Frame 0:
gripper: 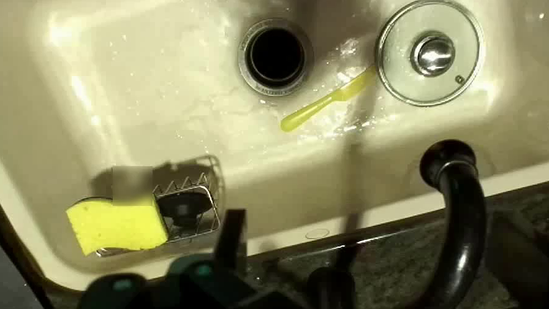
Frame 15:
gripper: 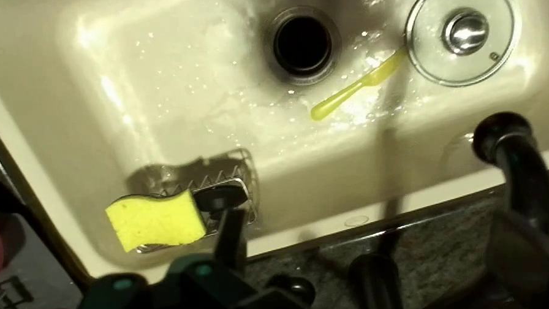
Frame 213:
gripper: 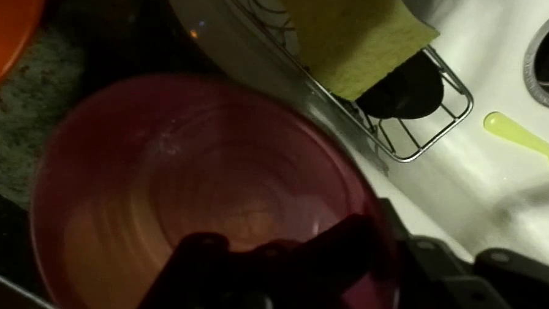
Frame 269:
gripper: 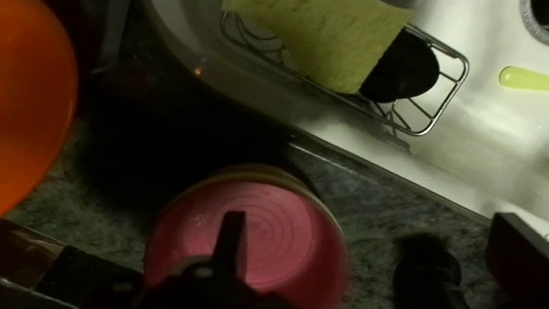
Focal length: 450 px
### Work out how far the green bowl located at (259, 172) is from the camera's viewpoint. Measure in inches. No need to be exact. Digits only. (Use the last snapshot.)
10

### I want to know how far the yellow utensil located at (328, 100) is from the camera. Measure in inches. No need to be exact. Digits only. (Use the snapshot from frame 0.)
27

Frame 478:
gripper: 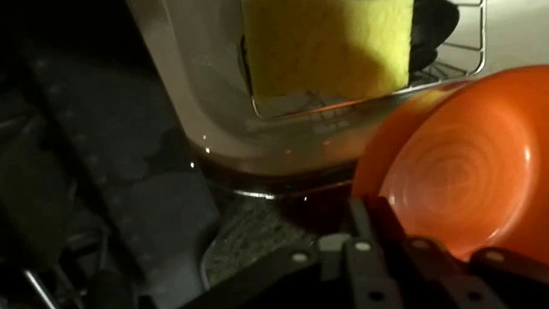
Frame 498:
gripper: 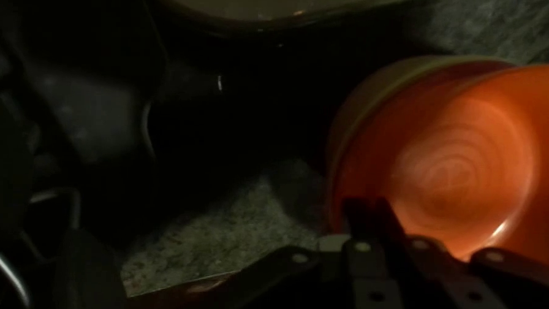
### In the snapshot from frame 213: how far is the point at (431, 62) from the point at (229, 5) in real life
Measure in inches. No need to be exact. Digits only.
6

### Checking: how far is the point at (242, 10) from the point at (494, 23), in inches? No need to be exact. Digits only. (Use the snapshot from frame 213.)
11

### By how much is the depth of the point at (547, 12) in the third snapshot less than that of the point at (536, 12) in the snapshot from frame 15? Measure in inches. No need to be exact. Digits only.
6

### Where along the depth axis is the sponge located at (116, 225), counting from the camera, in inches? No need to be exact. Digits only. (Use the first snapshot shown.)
23

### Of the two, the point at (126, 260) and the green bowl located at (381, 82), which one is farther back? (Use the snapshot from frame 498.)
point at (126, 260)

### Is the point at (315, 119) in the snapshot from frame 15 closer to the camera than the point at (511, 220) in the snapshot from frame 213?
no

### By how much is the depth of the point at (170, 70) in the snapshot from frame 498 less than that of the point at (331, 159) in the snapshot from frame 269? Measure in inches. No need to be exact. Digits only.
3

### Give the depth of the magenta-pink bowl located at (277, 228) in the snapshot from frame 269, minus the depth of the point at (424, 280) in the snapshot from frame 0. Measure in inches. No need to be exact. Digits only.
-9

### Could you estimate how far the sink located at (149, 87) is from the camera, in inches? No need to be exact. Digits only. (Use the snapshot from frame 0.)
28

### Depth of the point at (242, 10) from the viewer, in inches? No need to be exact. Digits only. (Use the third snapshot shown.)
11

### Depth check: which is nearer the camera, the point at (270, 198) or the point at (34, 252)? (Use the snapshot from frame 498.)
point at (34, 252)

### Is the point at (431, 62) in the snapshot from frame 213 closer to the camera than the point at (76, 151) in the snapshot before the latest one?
no

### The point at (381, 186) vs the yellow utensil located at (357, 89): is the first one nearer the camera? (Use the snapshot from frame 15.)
yes

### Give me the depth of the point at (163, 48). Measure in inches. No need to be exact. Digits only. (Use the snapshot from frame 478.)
11

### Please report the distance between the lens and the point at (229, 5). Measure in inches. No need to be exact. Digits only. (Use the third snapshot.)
11

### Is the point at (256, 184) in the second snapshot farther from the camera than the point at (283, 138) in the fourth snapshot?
yes

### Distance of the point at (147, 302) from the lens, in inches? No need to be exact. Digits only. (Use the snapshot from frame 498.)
11

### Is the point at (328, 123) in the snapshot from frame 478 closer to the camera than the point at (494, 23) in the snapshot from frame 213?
yes

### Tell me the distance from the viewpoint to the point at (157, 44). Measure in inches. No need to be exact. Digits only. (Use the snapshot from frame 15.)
27

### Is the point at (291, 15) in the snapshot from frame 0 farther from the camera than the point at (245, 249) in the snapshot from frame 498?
yes

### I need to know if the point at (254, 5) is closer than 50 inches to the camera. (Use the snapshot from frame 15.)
yes

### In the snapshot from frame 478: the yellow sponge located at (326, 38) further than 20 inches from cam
no

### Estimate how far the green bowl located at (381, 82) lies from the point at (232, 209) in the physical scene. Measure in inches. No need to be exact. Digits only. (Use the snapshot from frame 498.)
5

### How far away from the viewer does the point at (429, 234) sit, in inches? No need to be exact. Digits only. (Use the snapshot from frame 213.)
13

